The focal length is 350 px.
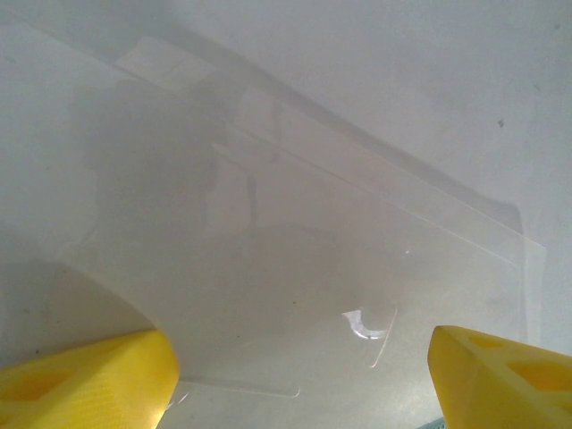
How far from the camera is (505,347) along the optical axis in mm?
76

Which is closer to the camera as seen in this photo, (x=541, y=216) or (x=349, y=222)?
(x=349, y=222)

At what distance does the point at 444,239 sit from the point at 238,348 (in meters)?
0.071

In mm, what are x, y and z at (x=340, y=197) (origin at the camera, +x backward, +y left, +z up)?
(-95, -14, 4)

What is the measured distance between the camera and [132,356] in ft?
0.260

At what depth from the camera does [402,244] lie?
10.5cm

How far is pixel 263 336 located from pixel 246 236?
0.094ft

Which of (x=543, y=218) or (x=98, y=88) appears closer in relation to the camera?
(x=98, y=88)

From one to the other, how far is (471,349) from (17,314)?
9.7 cm

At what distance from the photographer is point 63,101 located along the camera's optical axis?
7.0cm

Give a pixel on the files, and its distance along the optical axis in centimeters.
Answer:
(295, 232), 9.2 centimeters

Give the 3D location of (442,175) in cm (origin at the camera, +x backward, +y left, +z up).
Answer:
(-10.6, -4.7, 1.2)

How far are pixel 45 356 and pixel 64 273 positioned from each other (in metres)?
0.020

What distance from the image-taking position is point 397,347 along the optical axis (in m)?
0.112

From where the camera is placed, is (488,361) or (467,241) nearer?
(488,361)

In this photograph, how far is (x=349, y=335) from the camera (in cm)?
10.4

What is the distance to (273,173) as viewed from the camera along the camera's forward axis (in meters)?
0.087

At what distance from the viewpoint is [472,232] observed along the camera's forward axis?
114mm
